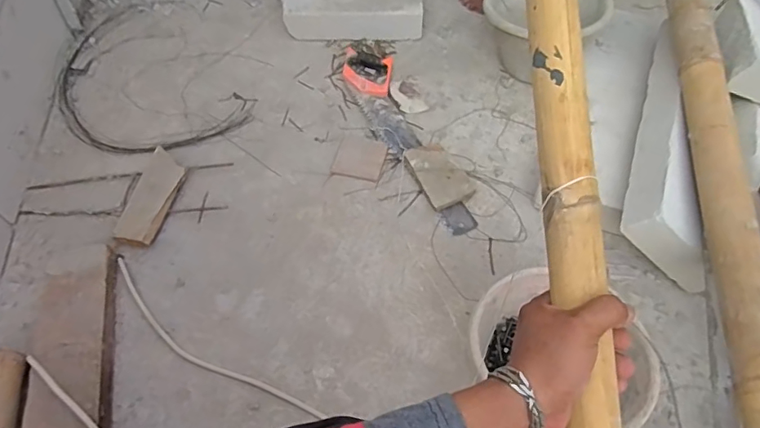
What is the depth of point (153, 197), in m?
0.968
